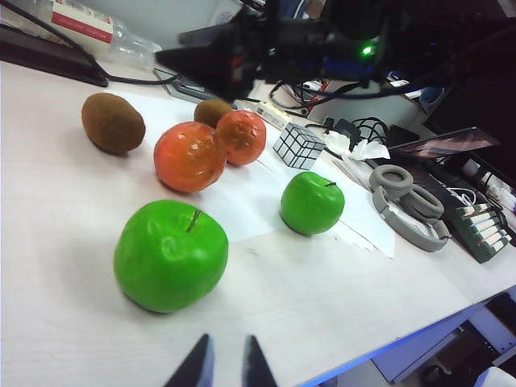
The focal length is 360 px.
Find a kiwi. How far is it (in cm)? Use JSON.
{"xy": [114, 125], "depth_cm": 37.8}
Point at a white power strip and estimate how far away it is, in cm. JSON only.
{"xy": [275, 116], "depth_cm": 77.8}
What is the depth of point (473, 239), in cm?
79.9
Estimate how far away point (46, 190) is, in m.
0.309
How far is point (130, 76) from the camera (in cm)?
59.0
